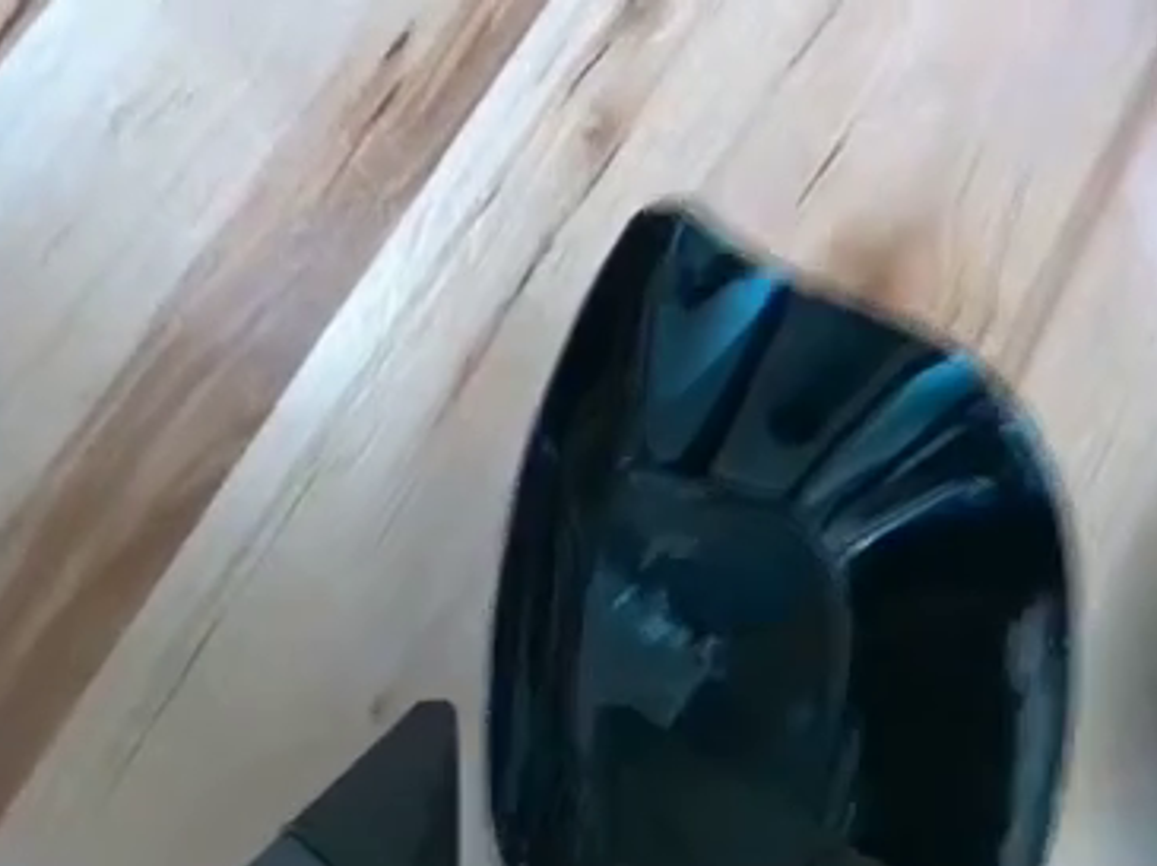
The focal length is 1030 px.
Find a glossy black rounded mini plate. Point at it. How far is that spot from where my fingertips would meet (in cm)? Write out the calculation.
Where the fingertips would meet: at (542, 759), depth: about 11.0 cm
Glossy black rounded mini plate: at (781, 588), depth: about 12.6 cm
Ahead = object depth - fingertip depth = 12.6 - 11.0 = 1.6 cm
Right of the fingertips: about 3.1 cm
Down from the fingertips: about -1.8 cm
Straight-line distance = sqrt(ahead^2 + right^2 + down^2) = sqrt(1.6^2 + 3.1^2 + (-1.8)^2) = 3.9 cm
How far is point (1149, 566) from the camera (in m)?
0.180
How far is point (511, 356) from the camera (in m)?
0.132
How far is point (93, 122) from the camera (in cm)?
11.2
